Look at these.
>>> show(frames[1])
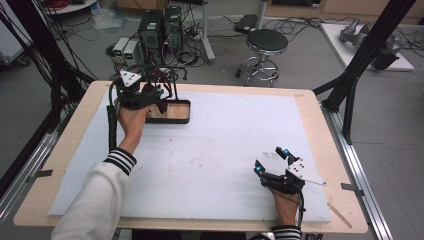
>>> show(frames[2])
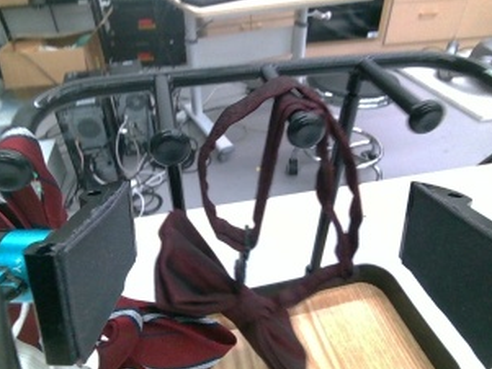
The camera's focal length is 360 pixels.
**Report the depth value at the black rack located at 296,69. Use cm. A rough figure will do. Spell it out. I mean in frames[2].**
fifteen centimetres

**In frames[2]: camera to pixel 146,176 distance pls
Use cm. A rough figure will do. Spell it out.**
one hundred forty-nine centimetres

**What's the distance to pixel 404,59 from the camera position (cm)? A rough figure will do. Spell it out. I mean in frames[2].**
sixteen centimetres

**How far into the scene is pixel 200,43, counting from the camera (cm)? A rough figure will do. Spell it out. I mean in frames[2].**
one hundred sixty-two centimetres

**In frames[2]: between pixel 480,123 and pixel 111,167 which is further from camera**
pixel 480,123

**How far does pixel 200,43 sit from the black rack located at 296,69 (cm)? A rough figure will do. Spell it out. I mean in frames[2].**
one hundred sixty centimetres

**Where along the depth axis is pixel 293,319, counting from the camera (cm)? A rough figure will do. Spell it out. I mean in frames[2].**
twenty-six centimetres

